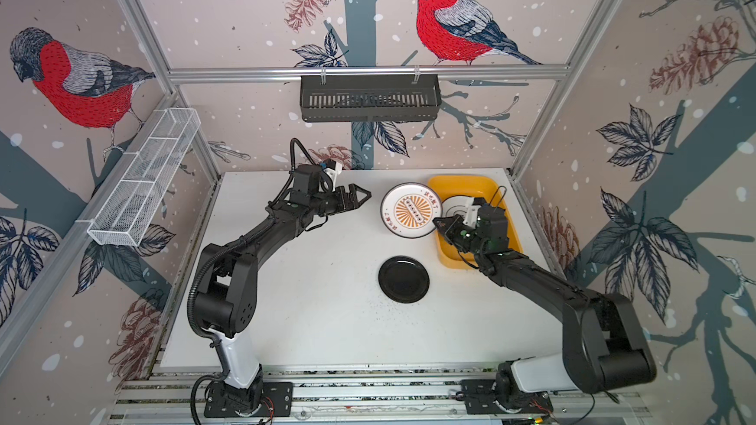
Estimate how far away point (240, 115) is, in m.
1.08
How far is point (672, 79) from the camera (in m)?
0.64
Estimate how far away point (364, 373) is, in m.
0.80
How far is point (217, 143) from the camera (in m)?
1.16
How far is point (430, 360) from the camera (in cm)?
80.2
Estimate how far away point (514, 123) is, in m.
1.09
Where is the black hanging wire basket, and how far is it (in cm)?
(329, 98), 107.8 cm
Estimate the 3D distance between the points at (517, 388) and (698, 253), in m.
0.43
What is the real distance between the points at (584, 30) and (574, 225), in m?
0.55
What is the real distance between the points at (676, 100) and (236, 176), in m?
1.25
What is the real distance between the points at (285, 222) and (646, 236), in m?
0.79
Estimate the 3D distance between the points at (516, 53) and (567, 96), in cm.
22.3
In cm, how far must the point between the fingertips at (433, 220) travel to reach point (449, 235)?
10.5
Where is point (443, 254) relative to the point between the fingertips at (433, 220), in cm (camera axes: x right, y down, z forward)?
3.2, 10.1, 1.5
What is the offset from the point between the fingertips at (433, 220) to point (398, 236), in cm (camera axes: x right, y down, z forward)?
-10.2, 4.6, -0.8
